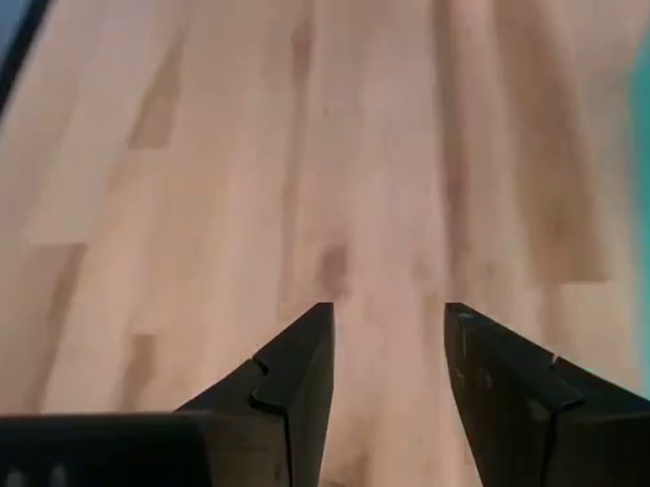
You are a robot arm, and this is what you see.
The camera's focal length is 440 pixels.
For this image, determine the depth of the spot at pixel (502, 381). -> Approximately 0.071 m.
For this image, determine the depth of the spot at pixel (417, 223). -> Approximately 0.259 m.
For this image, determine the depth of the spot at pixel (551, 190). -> Approximately 0.255 m.
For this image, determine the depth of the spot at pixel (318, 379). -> Approximately 0.080 m.
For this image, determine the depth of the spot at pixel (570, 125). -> Approximately 0.271 m.
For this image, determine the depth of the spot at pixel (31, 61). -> Approximately 0.361 m.
